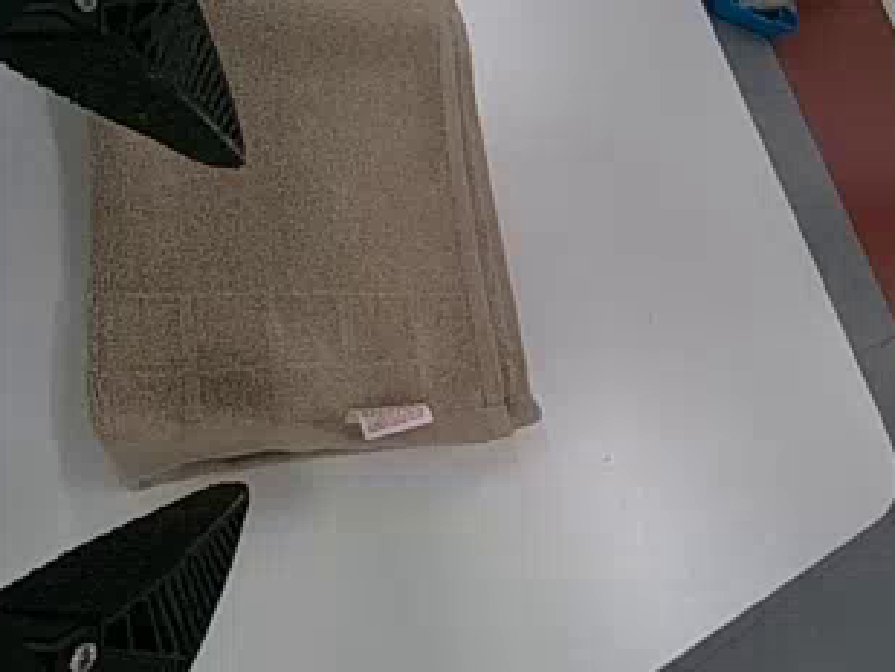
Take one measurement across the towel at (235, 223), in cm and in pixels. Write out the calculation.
True span ≈ 17.2 cm
Opposite edges: (93, 241), (490, 192)
Span in pixels = √((490 - 93)² + (241 - 192)²) = 400 px
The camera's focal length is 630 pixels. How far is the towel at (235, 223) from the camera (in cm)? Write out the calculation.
Distance = focal length × true span / span in pixels = 630 × 17.2 / 400 = 27.1 cm
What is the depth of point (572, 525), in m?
0.29
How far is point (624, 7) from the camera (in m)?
0.41
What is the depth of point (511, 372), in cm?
29.1
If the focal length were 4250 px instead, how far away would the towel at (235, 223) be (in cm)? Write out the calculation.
Distance = focal length × true span / span in pixels = 4250 × 17.2 / 400 = 182.8 cm
